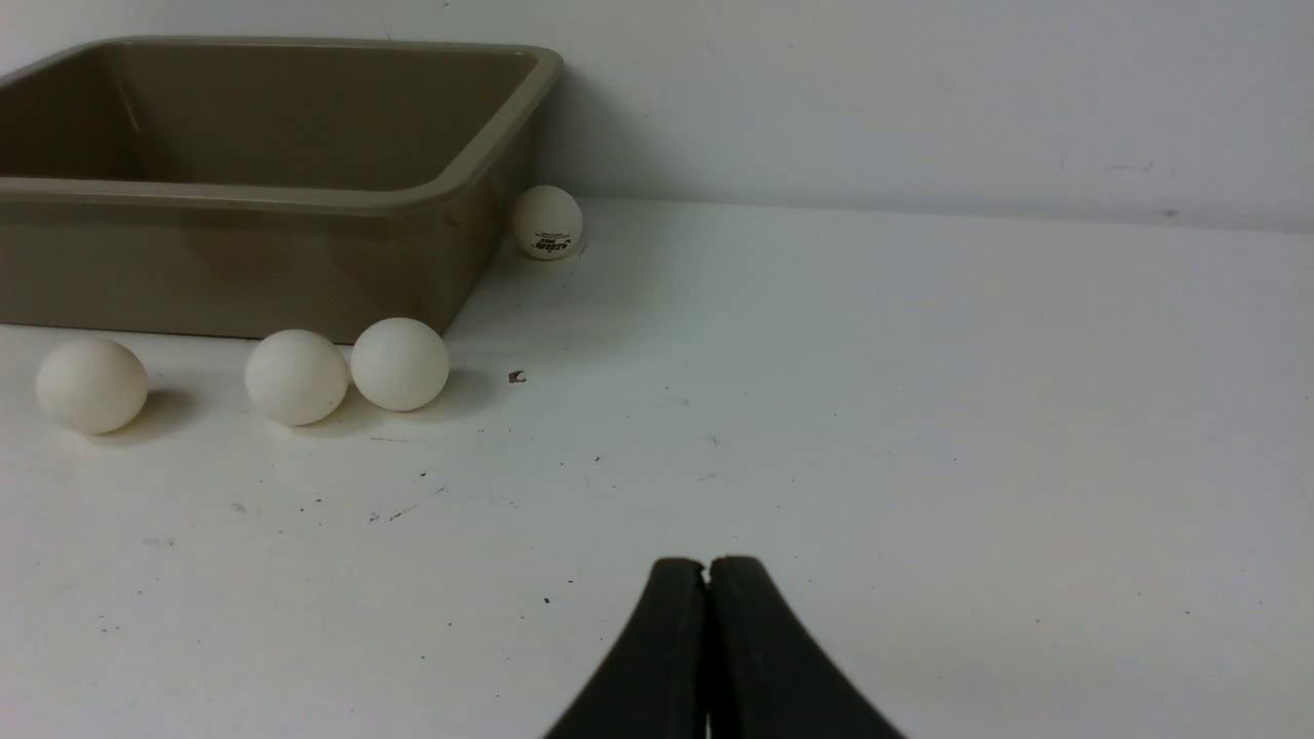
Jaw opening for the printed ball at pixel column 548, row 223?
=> Approximately 40 mm
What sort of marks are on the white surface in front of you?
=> It has small dark specks and scuffs scattered across it.
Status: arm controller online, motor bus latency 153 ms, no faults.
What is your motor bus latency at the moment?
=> 153 ms
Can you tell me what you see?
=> I see a brownish-grey open container on a scuffed white surface with four white balls around it, and the dark tips of my gripper at the bottom.
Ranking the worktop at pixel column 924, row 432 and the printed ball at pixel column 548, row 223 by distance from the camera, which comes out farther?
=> The printed ball
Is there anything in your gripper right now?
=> No, the gripper's fingers are closed together with nothing visible between them.
